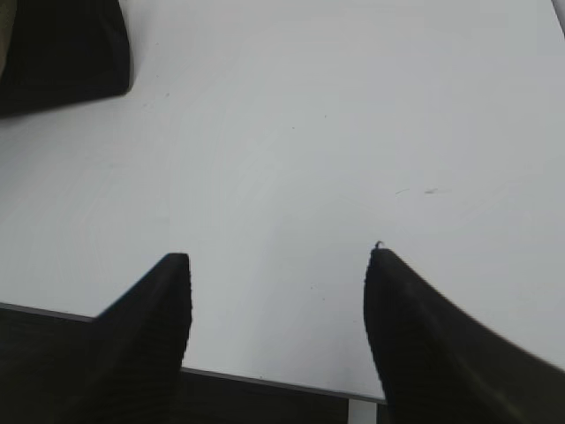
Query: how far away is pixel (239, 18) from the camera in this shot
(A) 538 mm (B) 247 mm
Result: A
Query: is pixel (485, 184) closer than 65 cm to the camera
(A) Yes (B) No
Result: A
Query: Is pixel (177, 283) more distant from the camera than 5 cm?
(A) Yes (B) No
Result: A
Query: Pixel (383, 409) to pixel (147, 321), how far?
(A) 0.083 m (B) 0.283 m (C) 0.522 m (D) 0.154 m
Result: B
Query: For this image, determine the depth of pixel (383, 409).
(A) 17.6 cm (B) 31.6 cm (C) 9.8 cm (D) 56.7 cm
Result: B
